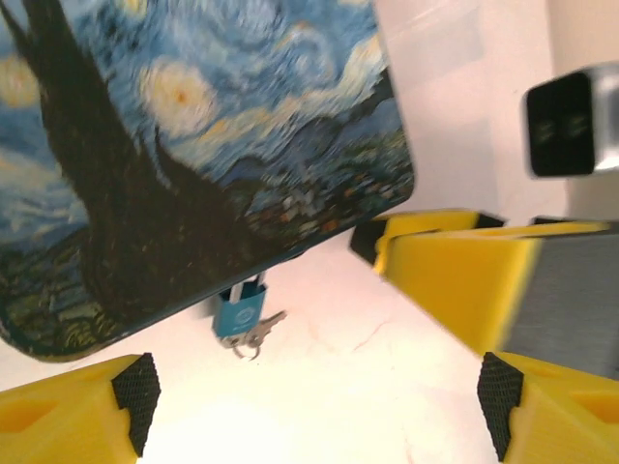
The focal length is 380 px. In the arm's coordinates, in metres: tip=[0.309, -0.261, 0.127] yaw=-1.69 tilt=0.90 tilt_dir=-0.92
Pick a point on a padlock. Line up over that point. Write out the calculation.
Padlock: pixel (239, 314)
Where the gripper would land: (157, 331)
Gap right in the image ≈ 0.030 m
Gap up in the image ≈ 0.007 m
Image right, in the arm's axes = (cos(yaw), sin(yaw)) = (cos(-1.69), sin(-1.69)) = (-0.119, -0.993)
Image up, in the arm's axes = (-sin(yaw), cos(yaw)) = (0.993, -0.119)
Move = gap right · image right + gap up · image up = 0.030 · (-0.119, -0.993) + 0.007 · (0.993, -0.119) = (0.003, -0.031) m
Target = tip + move = (0.309, -0.261) + (0.003, -0.031) = (0.312, -0.292) m
Length of the move = √(0.003² + (-0.031)²) = 0.031 m
Lined up before moving (within 0.02 m)? 0.031 ≥ 0.02, so no
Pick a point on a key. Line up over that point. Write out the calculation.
Key: pixel (259, 332)
Where the gripper would land: (157, 331)
Gap right in the image ≈ 0.055 m
Gap up in the image ≈ -0.005 m
Image right, in the arm's axes = (cos(yaw), sin(yaw)) = (cos(-1.69), sin(-1.69)) = (-0.119, -0.993)
Image up, in the arm's axes = (-sin(yaw), cos(yaw)) = (0.993, -0.119)
Move = gap right · image right + gap up · image up = 0.055 · (-0.119, -0.993) + (-0.005) · (0.993, -0.119) = (-0.012, -0.054) m
Target = tip + move = (0.309, -0.261) + (-0.012, -0.054) = (0.297, -0.315) m
Length of the move = √((-0.012)² + (-0.054)²) = 0.055 m
Lined up before moving (within 0.02 m)? 0.055 ≥ 0.02, so no
